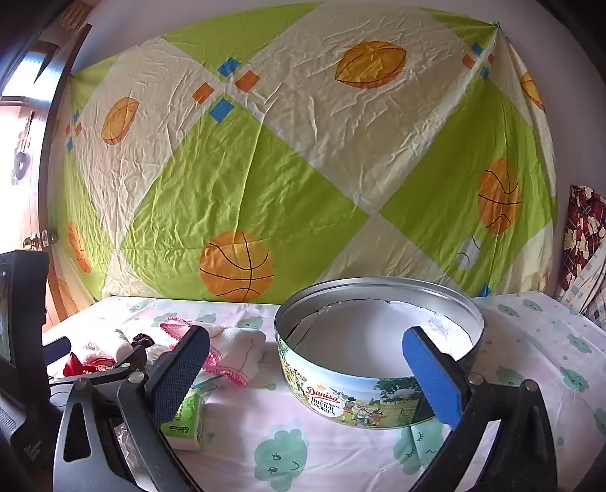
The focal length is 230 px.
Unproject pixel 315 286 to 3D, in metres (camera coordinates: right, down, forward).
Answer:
(0.016, 0.041, 0.373)

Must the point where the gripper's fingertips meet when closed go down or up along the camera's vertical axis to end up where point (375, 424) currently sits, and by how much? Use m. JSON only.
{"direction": "down", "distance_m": 0.112}

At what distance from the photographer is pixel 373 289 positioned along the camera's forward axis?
1.332 ft

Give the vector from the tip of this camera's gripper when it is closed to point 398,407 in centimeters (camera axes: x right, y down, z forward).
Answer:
(7.6, 8.6, 2.6)

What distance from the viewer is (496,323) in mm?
296

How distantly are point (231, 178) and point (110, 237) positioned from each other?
0.361 m

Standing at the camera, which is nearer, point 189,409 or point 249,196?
point 189,409

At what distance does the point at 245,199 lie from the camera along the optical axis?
1.220 feet

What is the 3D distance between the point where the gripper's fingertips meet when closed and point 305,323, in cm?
23.7

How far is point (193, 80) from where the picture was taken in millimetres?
317

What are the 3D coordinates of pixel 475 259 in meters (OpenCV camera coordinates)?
(0.350, -0.002, 0.389)

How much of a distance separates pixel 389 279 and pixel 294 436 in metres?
0.306

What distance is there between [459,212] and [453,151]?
120mm

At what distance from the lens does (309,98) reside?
0.323 m

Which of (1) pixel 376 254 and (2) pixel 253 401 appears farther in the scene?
(1) pixel 376 254

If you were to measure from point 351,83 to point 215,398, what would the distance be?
504 mm

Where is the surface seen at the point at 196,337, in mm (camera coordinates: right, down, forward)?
(-50, 35, 96)

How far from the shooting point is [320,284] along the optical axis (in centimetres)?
38.1

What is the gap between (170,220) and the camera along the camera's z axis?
0.391m

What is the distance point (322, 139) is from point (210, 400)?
39.8cm

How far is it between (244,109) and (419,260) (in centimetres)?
42.6

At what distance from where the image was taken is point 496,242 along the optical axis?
37.2 cm

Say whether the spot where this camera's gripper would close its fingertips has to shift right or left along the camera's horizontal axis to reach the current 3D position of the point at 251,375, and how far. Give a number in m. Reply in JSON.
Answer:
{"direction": "left", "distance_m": 0.065}

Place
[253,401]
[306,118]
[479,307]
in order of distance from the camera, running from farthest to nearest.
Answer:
[479,307] > [306,118] > [253,401]

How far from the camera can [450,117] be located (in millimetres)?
308

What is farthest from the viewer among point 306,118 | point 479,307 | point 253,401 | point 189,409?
point 479,307

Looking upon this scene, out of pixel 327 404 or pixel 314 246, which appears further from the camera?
pixel 314 246
